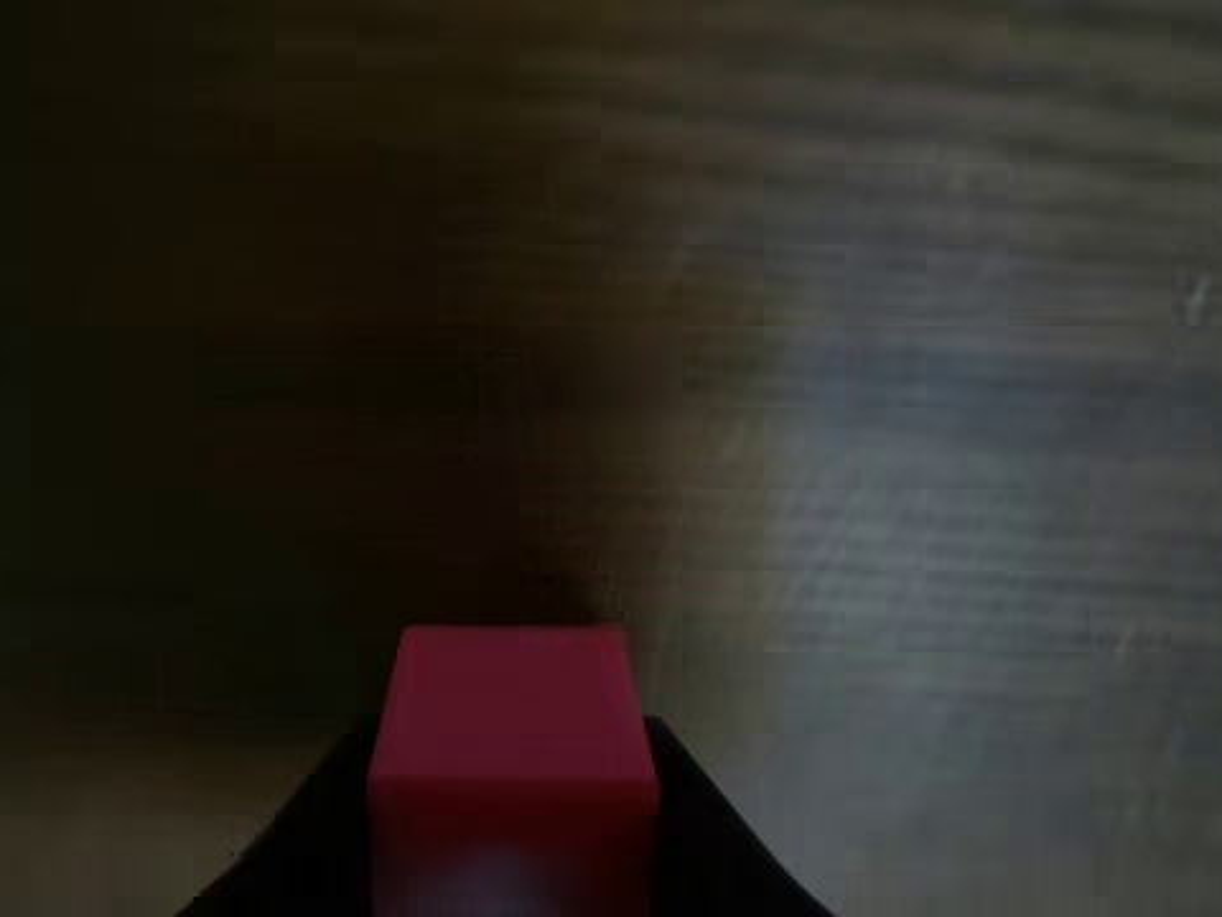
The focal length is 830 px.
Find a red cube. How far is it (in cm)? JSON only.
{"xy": [510, 780], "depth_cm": 7.3}
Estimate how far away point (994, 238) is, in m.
0.092
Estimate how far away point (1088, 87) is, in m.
0.087
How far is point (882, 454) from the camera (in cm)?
9.9
